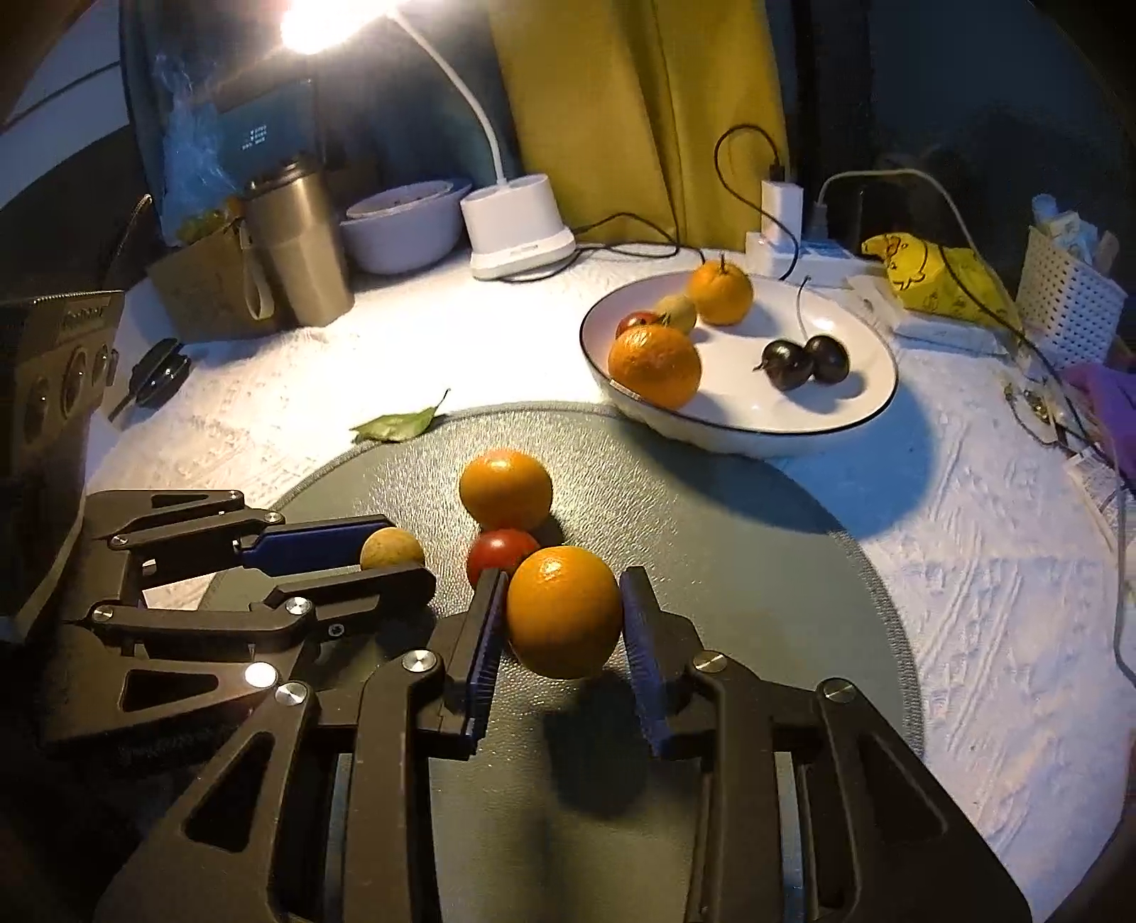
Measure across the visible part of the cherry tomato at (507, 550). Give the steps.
Real size ≈ 2.5 cm
Edge pixels: (467, 563), (537, 542)
Size in the image = √((537 − 467)² + (563 − 542)²) = 73 px
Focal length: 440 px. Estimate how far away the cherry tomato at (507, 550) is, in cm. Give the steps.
Depth = focal length × real size ÷ size in the image = 440 × 2.5 ÷ 73 = 15.1 cm
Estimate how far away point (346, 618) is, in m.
0.10
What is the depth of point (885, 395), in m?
0.16
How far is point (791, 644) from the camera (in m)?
0.12
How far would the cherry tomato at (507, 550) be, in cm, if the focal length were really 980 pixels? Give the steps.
Depth = focal length × real size ÷ size in the image = 980 × 2.5 ÷ 73 = 33.6 cm
